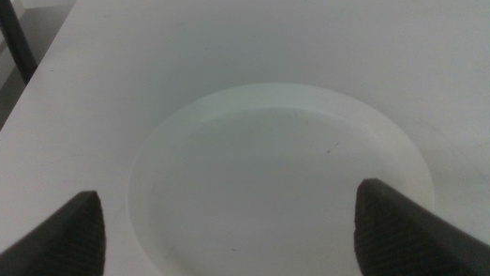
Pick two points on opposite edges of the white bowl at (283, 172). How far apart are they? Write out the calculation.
Real size ≈ 18.7 cm
Edges: (129, 179), (431, 179)
Size in the image = 431 - 129 = 302 px
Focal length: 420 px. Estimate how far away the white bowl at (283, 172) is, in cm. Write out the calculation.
Depth = focal length * real size / size in the image = 420 * 18.7 / 302 = 26.0 cm
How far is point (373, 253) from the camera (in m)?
0.11
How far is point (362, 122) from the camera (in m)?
0.31
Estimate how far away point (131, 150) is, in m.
0.33
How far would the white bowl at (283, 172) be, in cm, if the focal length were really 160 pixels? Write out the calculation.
Depth = focal length * real size / size in the image = 160 * 18.7 / 302 = 9.9 cm
